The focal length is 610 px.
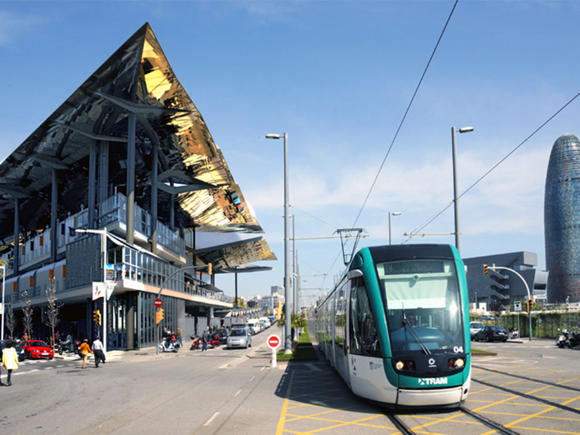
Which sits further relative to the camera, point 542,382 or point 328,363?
point 328,363

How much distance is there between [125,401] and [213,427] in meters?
5.69

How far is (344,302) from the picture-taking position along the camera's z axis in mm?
14899

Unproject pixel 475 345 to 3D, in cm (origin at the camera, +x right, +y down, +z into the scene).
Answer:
(1149, 797, 3807)

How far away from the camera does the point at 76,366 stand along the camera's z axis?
33.0 metres

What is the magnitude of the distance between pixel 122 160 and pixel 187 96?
13.6 m

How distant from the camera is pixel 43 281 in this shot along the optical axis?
200ft

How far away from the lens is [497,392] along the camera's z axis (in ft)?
47.7

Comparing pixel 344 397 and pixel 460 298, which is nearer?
pixel 460 298

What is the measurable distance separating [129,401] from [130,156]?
107 feet

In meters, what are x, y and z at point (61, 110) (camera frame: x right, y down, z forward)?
(-16.32, -7.68, 43.50)

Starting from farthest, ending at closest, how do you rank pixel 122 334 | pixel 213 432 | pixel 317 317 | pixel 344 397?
pixel 122 334, pixel 317 317, pixel 344 397, pixel 213 432

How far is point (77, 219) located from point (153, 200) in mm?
8388

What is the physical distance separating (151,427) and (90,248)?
40010mm

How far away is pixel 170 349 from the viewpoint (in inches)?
1846

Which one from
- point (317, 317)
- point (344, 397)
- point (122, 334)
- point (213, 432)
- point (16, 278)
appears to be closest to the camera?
point (213, 432)

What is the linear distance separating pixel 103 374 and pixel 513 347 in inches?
914

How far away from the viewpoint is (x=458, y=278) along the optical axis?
12211 mm

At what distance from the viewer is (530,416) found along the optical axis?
1086cm

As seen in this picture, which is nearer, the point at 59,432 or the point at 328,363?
the point at 59,432

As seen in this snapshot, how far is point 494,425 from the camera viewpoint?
32.6 feet

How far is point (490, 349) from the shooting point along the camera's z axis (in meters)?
34.2

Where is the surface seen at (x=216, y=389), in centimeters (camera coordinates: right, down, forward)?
(-218, 507, 1805)
